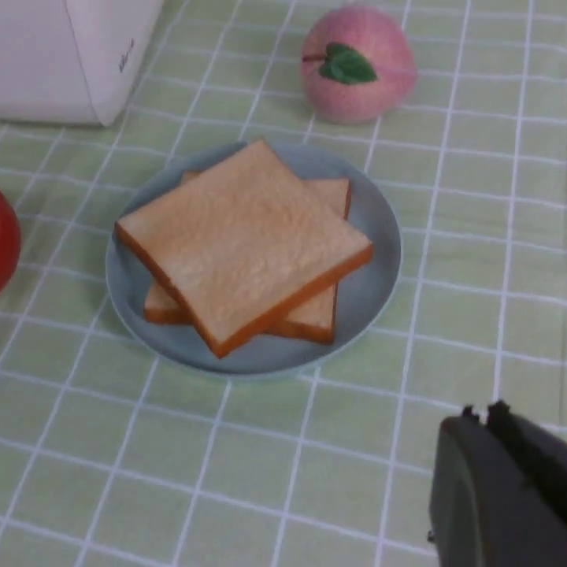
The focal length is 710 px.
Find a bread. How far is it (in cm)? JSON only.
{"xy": [241, 242], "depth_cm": 43.2}
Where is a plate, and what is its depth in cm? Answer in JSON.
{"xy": [269, 357], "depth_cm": 41.9}
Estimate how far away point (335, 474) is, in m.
0.374
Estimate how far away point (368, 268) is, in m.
0.444
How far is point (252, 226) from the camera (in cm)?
43.8
